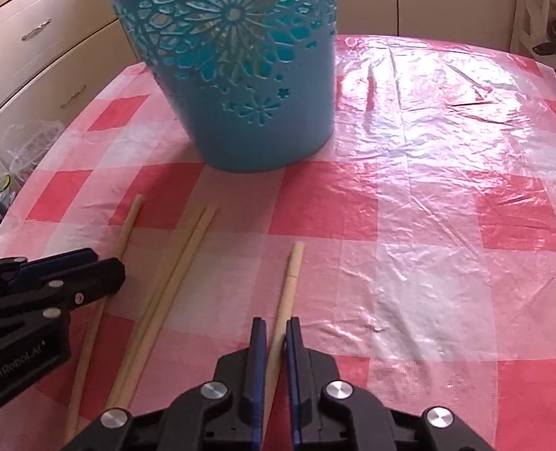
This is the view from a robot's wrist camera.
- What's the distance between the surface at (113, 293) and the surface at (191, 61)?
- 123 mm
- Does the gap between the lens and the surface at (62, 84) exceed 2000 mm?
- no
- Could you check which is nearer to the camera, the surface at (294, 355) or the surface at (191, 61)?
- the surface at (294, 355)
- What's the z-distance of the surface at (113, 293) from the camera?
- 152 mm
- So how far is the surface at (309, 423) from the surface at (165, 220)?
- 144 mm
